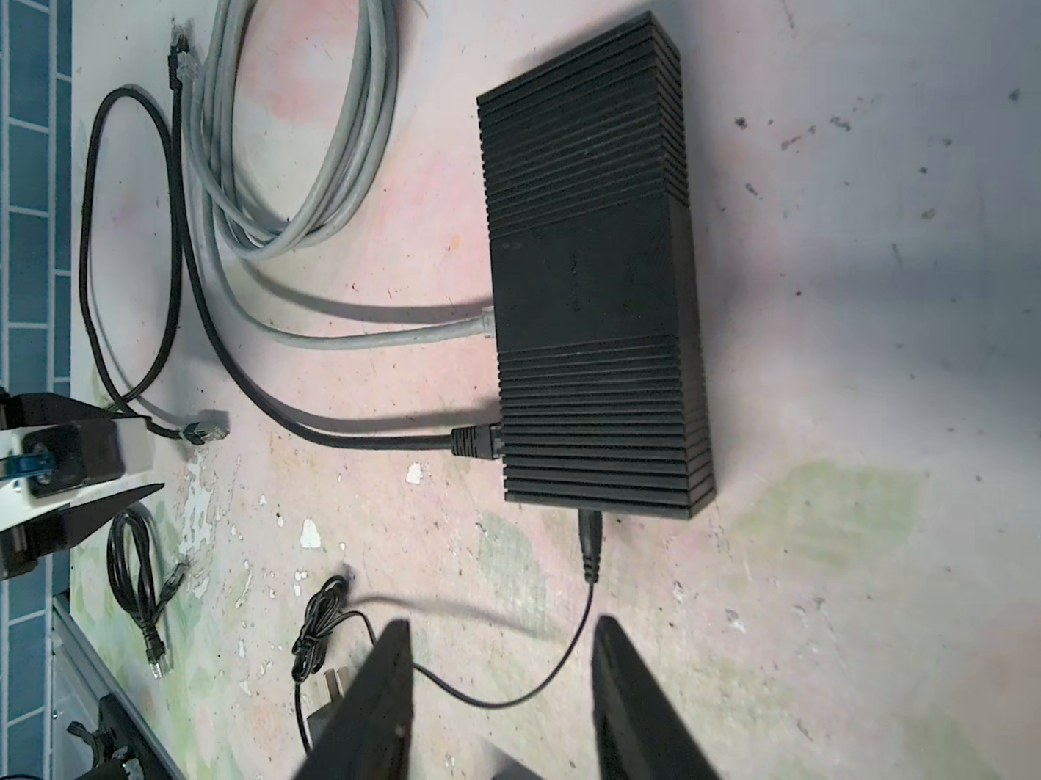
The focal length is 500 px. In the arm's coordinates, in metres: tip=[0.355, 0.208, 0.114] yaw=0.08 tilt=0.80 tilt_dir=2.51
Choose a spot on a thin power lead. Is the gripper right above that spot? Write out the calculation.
Thin power lead: at (592, 547)
Spot straight below the gripper: (662, 520)
Gap right in the image ≈ -0.019 m
Gap up in the image ≈ -0.009 m
Image right, in the arm's axes = (cos(yaw), sin(yaw)) = (cos(0.08), sin(0.08)) = (0.997, 0.080)
Image up, in the arm's axes = (-sin(yaw), cos(yaw)) = (-0.080, 0.997)
Move = gap right × image right + gap up × image up = -0.019 × (0.997, 0.080) + (-0.009) × (-0.080, 0.997) = (-0.018, -0.010) m
Target = tip + move = (0.355, 0.208) + (-0.018, -0.010) = (0.337, 0.198) m
Distance to move = √((-0.018)² + (-0.010)²) = 0.021 m
Lined up (within 0.02 m)? 0.021 ≥ 0.02, so no
